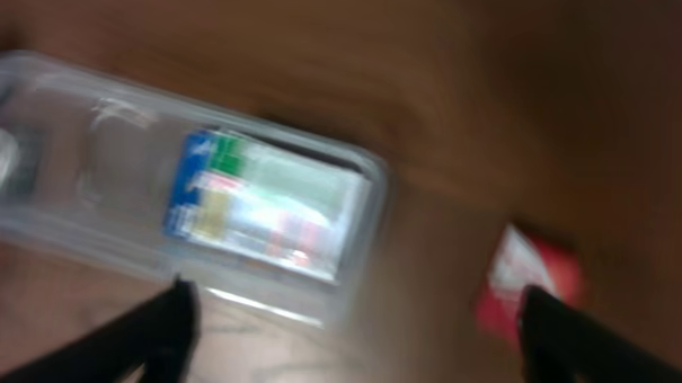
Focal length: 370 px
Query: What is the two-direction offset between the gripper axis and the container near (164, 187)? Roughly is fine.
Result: Left: 8 in and down: 4 in
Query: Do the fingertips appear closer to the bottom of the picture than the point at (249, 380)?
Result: No
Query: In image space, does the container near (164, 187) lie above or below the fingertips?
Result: Above
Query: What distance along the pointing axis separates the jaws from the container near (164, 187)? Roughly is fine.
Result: 10 in
